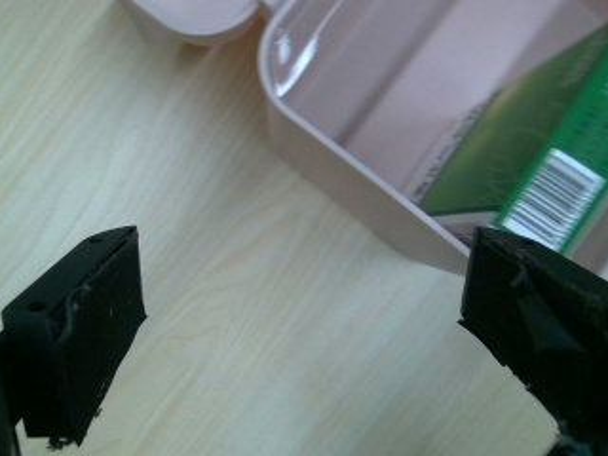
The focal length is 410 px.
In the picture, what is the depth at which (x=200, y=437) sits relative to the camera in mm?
279

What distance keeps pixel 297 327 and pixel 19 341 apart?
0.233 meters

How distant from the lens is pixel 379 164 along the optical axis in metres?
0.285

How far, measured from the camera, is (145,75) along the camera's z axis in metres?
0.271

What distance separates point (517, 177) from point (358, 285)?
15.3 centimetres

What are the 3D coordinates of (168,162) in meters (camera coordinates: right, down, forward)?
(-0.093, -0.045, 0.273)

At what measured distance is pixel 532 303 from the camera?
0.080 meters

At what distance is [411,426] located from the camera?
292 millimetres

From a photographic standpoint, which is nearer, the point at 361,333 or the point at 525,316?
the point at 525,316

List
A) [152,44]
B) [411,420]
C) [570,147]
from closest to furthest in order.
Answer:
[570,147] < [152,44] < [411,420]

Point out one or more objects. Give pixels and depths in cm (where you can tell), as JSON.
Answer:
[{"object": "box wall", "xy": [348, 181]}, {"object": "carton", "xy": [550, 143], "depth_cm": 14.5}]

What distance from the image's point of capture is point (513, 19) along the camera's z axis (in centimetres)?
29.3

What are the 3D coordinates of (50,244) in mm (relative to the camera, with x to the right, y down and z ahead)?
(-174, 11, 267)

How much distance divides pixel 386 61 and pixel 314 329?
188 mm

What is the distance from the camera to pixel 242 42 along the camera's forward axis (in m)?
0.277

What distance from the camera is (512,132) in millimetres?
179

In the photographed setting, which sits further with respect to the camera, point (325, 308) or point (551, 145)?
point (325, 308)

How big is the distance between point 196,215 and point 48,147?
4.42 inches
